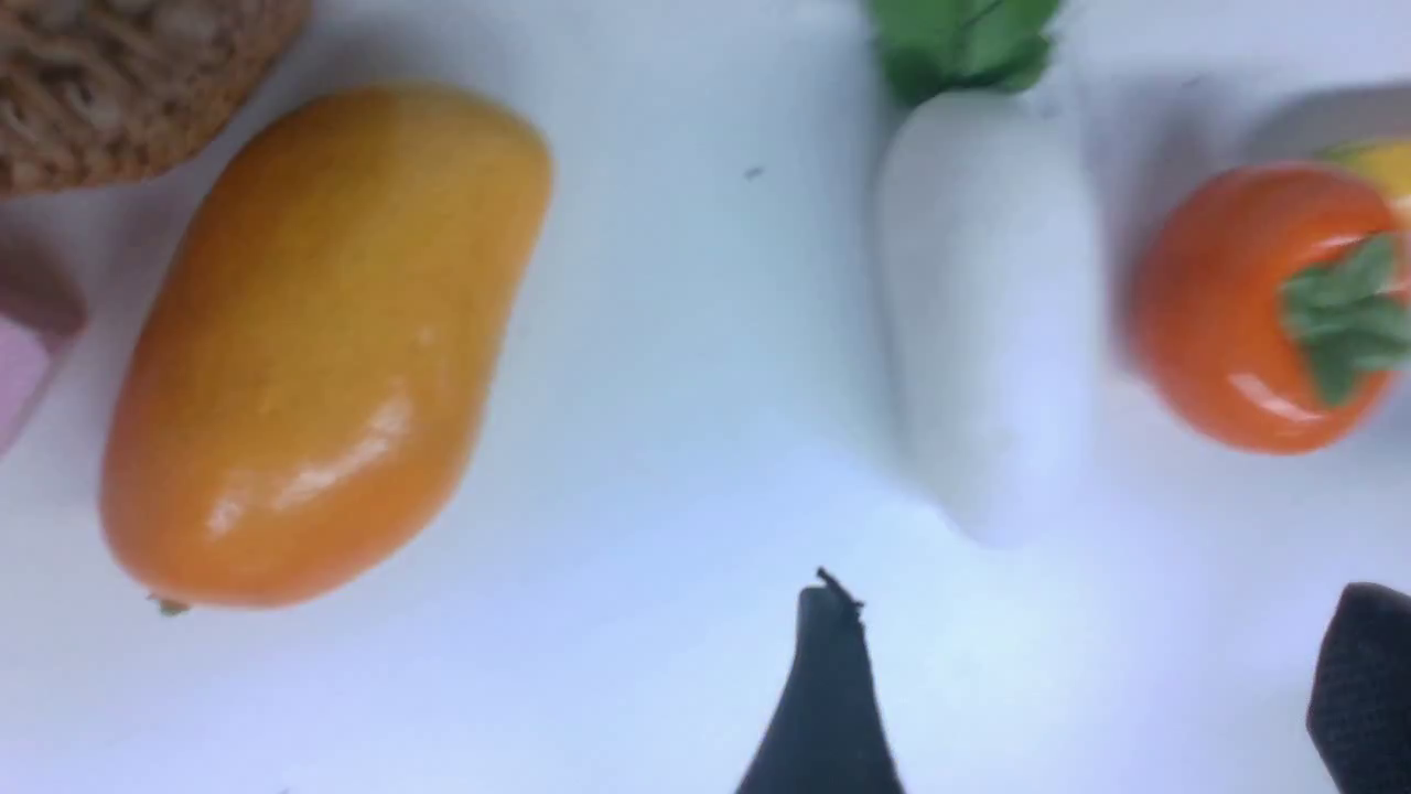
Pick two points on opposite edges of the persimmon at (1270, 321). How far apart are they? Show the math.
Physical size ≈ 8.2 cm
Edges: (1263, 165), (1277, 453)
Size in the image = √((1277 − 1263)² + (453 − 165)²) = 288 px
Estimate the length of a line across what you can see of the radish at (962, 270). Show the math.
Physical size ≈ 5.4 cm
Edges: (882, 278), (1103, 257)
Size in the image = √((1103 − 882)² + (278 − 257)²) = 222 px
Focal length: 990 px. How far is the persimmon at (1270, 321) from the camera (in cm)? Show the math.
Depth = focal length × physical size / size in the image = 990 × 8.2 / 288 = 28.2 cm
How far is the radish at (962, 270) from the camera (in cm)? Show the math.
Depth = focal length × physical size / size in the image = 990 × 5.4 / 222 = 24.1 cm
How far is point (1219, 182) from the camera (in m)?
0.299
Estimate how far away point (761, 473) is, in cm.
28.1
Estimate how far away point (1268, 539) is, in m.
0.367
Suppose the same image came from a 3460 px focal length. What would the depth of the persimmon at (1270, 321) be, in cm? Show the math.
Depth = focal length × physical size / size in the image = 3460 × 8.2 / 288 = 98.5 cm
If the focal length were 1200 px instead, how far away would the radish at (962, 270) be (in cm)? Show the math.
Depth = focal length × physical size / size in the image = 1200 × 5.4 / 222 = 29.2 cm
